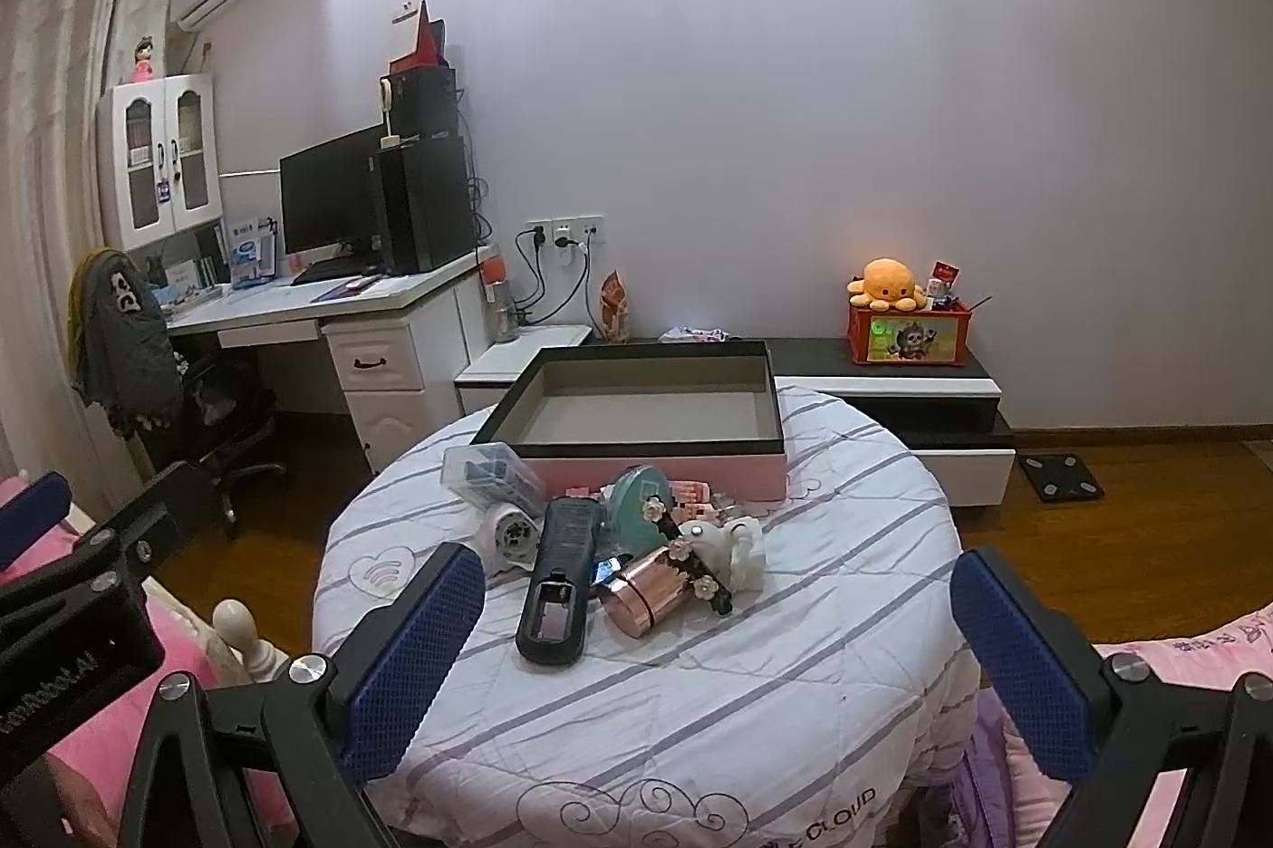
the rose-gold cylinder distance to camera: 13 inches
